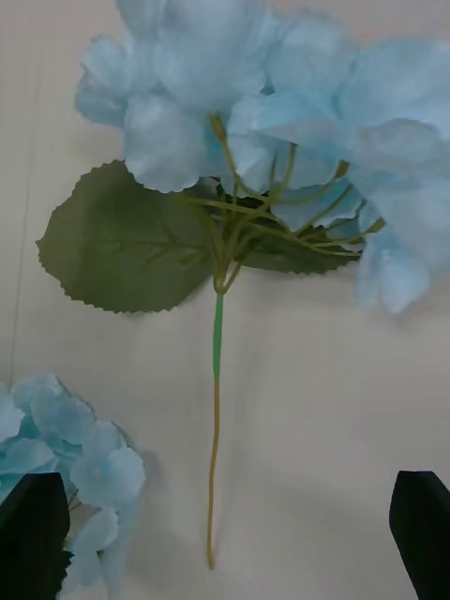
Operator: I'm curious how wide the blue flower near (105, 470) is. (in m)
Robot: 0.04 m
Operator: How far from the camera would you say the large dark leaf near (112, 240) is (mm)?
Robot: 208 mm
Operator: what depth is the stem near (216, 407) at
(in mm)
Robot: 215 mm
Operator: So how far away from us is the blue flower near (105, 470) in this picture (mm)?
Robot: 219 mm
